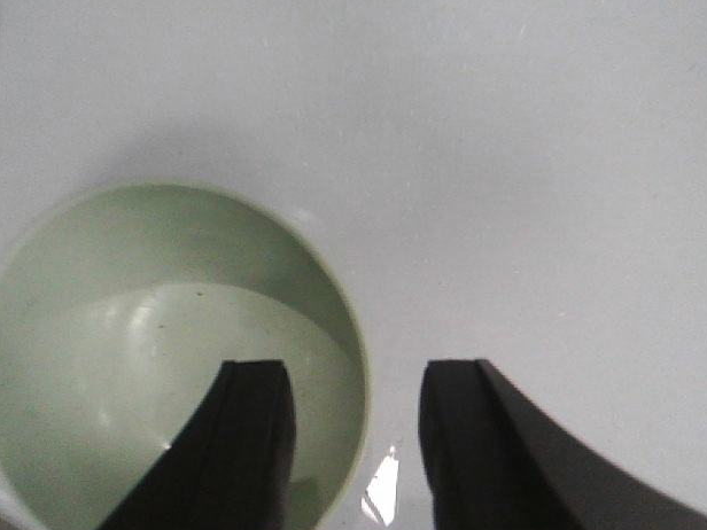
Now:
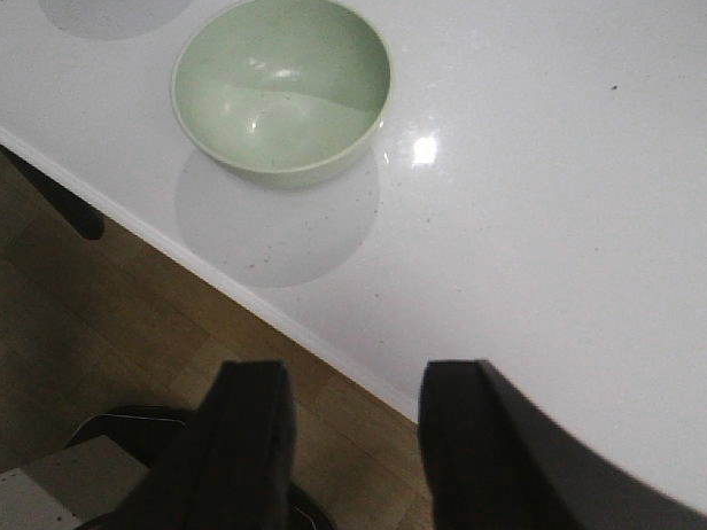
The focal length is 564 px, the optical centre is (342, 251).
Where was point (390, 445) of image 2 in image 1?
hidden
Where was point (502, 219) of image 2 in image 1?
hidden
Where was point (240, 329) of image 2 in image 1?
hidden
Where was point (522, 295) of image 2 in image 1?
out of view
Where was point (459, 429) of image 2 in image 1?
on the gripper
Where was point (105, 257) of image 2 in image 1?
hidden
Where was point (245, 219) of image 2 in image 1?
hidden
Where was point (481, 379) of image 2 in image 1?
on the gripper
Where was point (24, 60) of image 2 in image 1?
out of view
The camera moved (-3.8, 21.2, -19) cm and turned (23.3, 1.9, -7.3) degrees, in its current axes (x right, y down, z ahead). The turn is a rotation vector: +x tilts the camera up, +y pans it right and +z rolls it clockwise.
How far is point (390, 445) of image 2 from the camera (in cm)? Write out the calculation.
In image 1: hidden, so can't triangulate
Estimated depth ≈ 103.3 cm
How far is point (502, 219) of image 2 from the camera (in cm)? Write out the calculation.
In image 1: hidden, so can't triangulate
Estimated depth ≈ 36.5 cm
